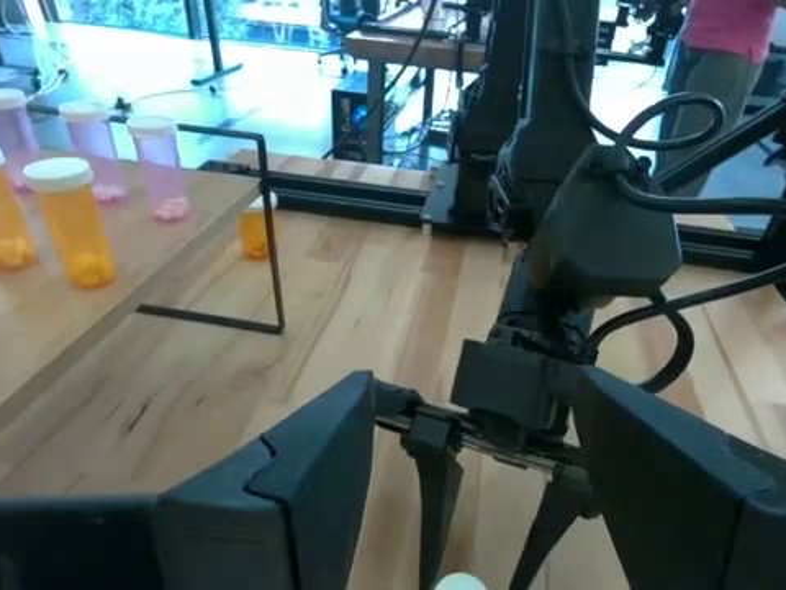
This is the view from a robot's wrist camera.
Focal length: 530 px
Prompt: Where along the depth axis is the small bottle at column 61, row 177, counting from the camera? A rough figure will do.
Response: 0.24 meters.

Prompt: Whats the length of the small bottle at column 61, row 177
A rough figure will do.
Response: 0.06 meters.

